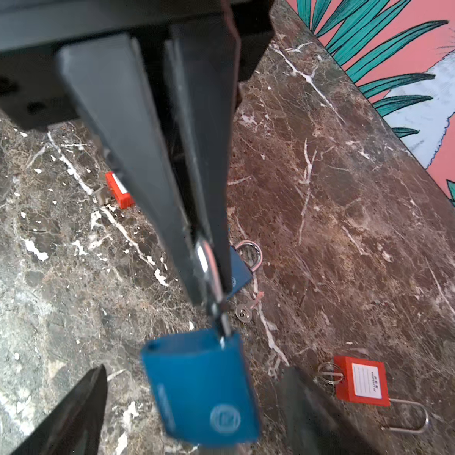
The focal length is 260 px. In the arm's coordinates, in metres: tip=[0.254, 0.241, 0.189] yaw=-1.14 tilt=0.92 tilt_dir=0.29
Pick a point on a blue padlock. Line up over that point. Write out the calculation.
Blue padlock: pixel (200, 381)
Going straight down, the gripper lands at: (190, 380)
Error right in the picture ≈ 0.001 m
Error up in the picture ≈ 0.000 m
Picture right, in the arm's axes = (cos(yaw), sin(yaw)) = (cos(-1.14), sin(-1.14)) = (0.418, -0.909)
Picture up, in the arm's axes = (-sin(yaw), cos(yaw)) = (0.909, 0.418)
Move = error right × picture right + error up × picture up = 0.001 × (0.418, -0.909) + 0.000 × (0.909, 0.418) = (0.000, -0.001) m
New position = tip + move = (0.254, 0.241) + (0.000, -0.001) = (0.254, 0.240) m
Distance to move = √(0.000² + (-0.001)²) = 0.001 m
Lined up already (within 0.02 m)? 0.001 < 0.02, so yes
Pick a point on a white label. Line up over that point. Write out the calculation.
White label: pixel (367, 384)
Going straight down, the gripper lands at: (190, 380)
Error right in the picture ≈ 0.209 m
Error up in the picture ≈ -0.015 m
Picture right, in the arm's axes = (cos(yaw), sin(yaw)) = (cos(-1.14), sin(-1.14)) = (0.418, -0.909)
Picture up, in the arm's axes = (-sin(yaw), cos(yaw)) = (0.909, 0.418)
Move = error right × picture right + error up × picture up = 0.209 × (0.418, -0.909) + (-0.015) × (0.909, 0.418) = (0.074, -0.196) m
New position = tip + move = (0.254, 0.241) + (0.074, -0.196) = (0.328, 0.045) m
Distance to move = √(0.074² + (-0.196)²) = 0.210 m
Lined up already (within 0.02 m)? 0.210 ≥ 0.02, so no
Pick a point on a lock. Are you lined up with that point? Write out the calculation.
Lock: pixel (243, 272)
Going straight down, the gripper lands at: (190, 380)
Error right in the picture ≈ 0.088 m
Error up in the picture ≈ 0.091 m
Picture right, in the arm's axes = (cos(yaw), sin(yaw)) = (cos(-1.14), sin(-1.14)) = (0.418, -0.909)
Picture up, in the arm's axes = (-sin(yaw), cos(yaw)) = (0.909, 0.418)
Move = error right × picture right + error up × picture up = 0.088 × (0.418, -0.909) + 0.091 × (0.909, 0.418) = (0.120, -0.042) m
New position = tip + move = (0.254, 0.241) + (0.120, -0.042) = (0.374, 0.199) m
Distance to move = √(0.120² + (-0.042)²) = 0.127 m
Lined up (within 0.02 m)? 0.127 ≥ 0.02, so no
